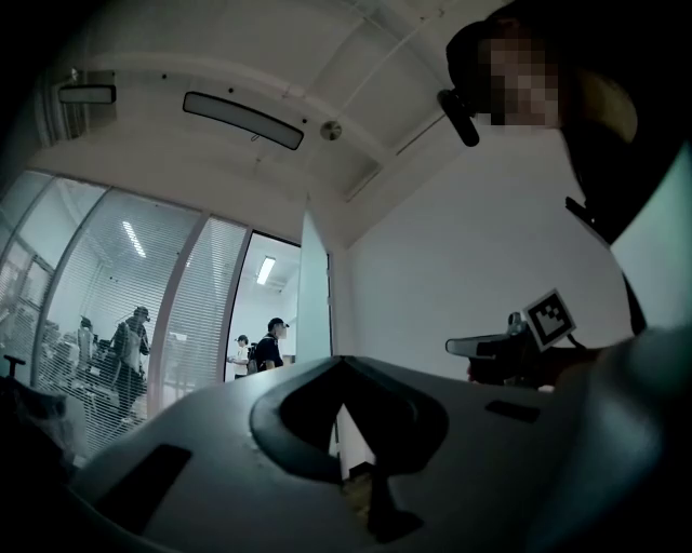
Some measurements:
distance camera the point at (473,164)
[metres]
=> around 0.941 m
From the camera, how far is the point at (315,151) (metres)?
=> around 1.977 m
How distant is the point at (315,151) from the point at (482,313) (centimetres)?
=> around 263.5 cm
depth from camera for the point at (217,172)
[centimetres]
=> around 137.0 cm
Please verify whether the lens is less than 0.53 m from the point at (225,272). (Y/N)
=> N
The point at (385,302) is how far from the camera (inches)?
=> around 54.9 in
